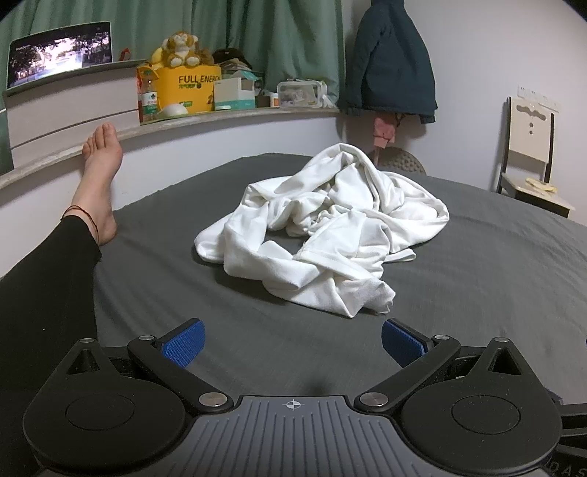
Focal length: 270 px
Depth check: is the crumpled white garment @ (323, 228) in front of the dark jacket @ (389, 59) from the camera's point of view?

yes

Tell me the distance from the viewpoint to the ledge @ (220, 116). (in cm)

~63.5 cm

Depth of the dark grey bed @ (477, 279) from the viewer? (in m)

~0.278 m

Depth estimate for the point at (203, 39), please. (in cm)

~108.5 cm

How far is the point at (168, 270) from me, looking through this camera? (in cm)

~30.3 cm

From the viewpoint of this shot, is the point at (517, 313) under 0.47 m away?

yes

